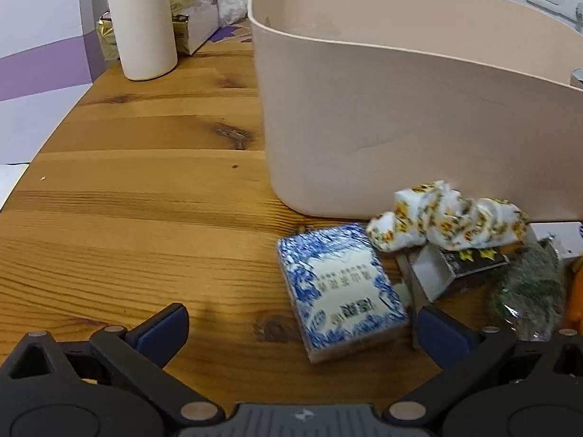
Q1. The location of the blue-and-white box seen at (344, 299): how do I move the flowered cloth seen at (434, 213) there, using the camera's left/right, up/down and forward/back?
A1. left 3.9 centimetres, down 3.9 centimetres and forward 0.9 centimetres

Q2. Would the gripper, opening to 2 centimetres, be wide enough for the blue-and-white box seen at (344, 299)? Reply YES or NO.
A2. NO

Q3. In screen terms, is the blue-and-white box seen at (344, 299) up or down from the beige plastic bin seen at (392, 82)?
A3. down

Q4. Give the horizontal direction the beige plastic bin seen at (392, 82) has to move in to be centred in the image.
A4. left

